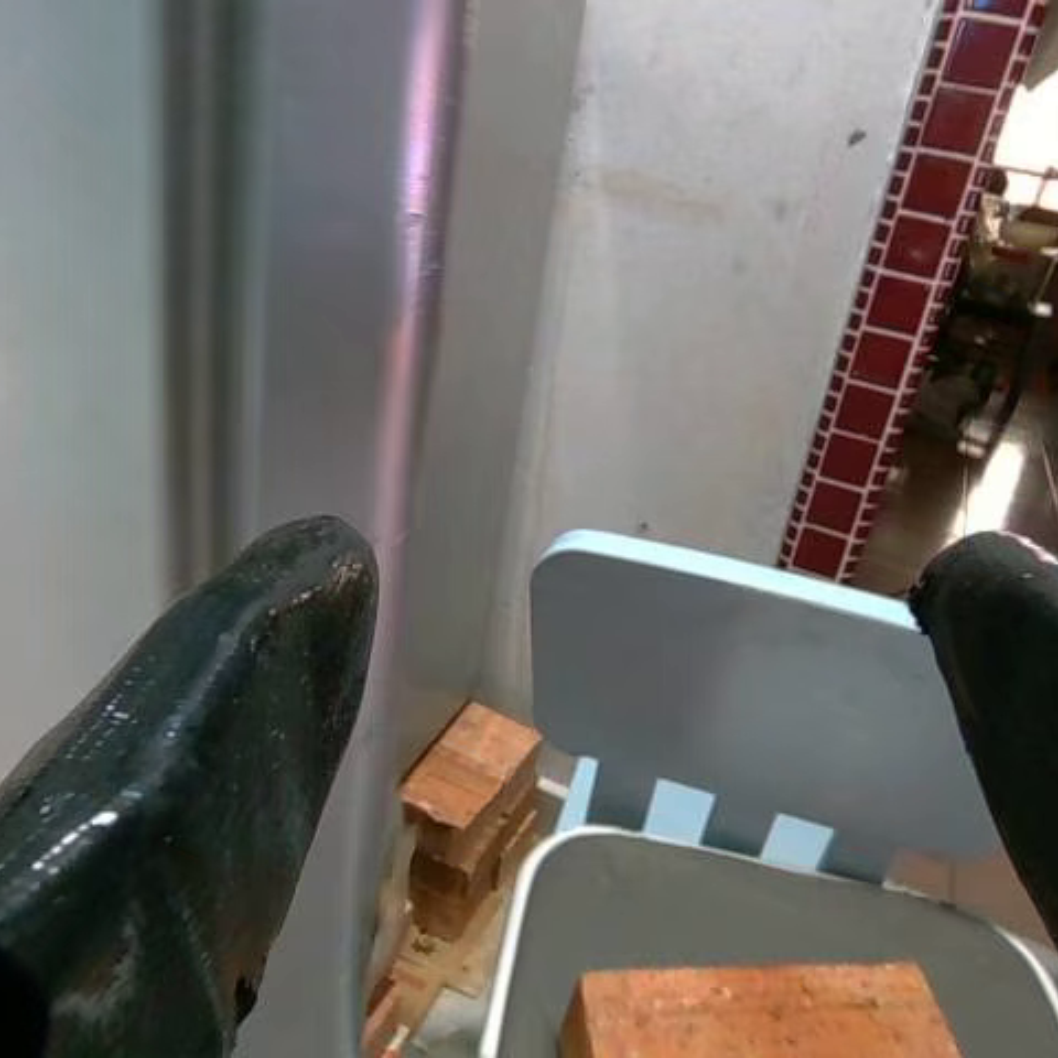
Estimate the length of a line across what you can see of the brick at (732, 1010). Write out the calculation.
Actual size ≈ 20.8 cm
Edge pixels: (569, 1010), (940, 1010)
Size in pixels = 940 - 569 = 371 px
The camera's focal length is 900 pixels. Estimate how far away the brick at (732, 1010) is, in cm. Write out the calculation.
Depth = focal length × actual size / size in pixels = 900 × 20.8 / 371 = 50.5 cm
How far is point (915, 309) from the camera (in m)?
0.824
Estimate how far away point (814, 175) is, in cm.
84.1
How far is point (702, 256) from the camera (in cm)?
90.5
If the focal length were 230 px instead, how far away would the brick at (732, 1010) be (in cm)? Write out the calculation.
Depth = focal length × actual size / size in pixels = 230 × 20.8 / 371 = 12.9 cm
